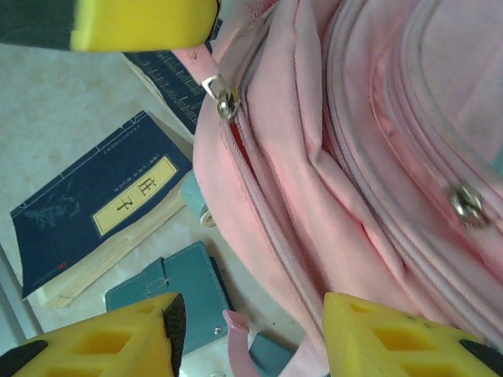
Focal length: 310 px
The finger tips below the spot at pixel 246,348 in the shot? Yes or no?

no

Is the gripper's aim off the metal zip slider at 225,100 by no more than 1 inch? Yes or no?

no

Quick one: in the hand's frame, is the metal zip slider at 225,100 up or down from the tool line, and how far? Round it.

2 inches up

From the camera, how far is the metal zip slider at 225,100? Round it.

approx. 5 inches

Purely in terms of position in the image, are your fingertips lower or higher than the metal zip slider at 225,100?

lower

